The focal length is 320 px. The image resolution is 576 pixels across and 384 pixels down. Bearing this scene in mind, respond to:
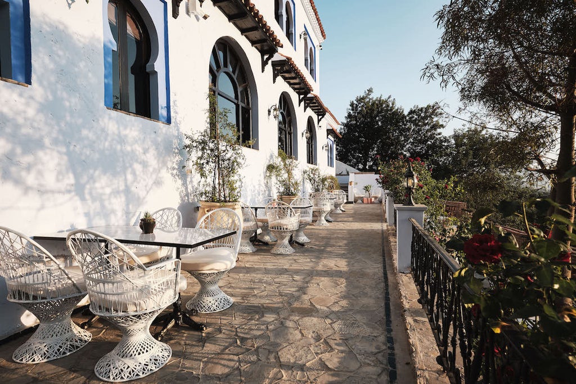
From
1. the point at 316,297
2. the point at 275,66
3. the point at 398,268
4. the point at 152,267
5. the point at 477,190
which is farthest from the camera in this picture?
the point at 275,66

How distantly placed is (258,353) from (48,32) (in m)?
3.86

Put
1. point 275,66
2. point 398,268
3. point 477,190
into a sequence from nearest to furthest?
point 398,268, point 477,190, point 275,66

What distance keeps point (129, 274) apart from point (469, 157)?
25.8 m

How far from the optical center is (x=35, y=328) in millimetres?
3264

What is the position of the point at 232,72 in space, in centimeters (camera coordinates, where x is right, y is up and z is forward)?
(-138, 299, 800)

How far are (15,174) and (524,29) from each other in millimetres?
5741

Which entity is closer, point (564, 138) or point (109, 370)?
point (109, 370)

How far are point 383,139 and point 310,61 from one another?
20375 millimetres

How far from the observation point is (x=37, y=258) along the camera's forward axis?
2604mm

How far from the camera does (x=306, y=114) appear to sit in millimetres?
14102

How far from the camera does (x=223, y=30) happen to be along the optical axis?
699cm

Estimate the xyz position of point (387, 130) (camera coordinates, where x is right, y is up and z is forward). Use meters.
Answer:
(10.40, 6.44, 33.41)

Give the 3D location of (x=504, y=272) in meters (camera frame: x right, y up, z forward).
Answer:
(0.85, -0.32, 1.25)

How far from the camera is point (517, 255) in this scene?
1256mm

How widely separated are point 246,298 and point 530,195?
6.72 metres

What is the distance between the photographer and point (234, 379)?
2.36m

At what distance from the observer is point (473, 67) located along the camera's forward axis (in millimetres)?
4598

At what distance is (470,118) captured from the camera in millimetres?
5074

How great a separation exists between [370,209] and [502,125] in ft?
36.9

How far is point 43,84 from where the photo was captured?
131 inches

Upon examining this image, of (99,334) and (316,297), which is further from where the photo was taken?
(316,297)

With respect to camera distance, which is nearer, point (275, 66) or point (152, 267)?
point (152, 267)
